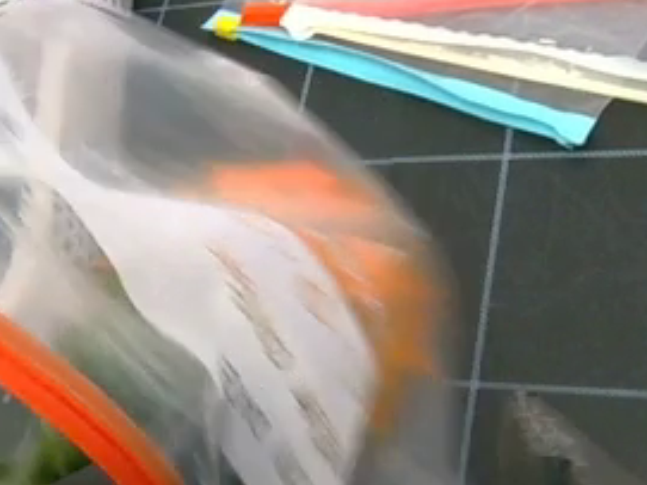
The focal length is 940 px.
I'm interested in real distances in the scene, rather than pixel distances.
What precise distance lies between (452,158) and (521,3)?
0.09 metres

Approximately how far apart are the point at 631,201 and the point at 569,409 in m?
0.09

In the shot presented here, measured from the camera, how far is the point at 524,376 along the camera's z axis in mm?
366

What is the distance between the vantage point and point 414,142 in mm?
441

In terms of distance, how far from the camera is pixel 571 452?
0.377 ft

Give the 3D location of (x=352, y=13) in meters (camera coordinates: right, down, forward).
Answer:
(0.015, -0.115, 0.482)

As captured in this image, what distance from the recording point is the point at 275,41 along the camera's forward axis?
50.0 cm

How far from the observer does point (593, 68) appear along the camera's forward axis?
0.42m

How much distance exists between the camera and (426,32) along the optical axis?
0.46 m

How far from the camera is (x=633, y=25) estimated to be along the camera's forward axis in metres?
0.42

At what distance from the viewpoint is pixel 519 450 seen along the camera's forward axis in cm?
13.0

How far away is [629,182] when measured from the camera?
0.39m

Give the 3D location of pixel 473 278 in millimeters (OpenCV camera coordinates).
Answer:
(64, 15, 395)

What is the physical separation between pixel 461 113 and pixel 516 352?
124mm

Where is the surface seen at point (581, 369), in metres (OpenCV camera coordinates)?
(0.101, 0.050, 0.359)
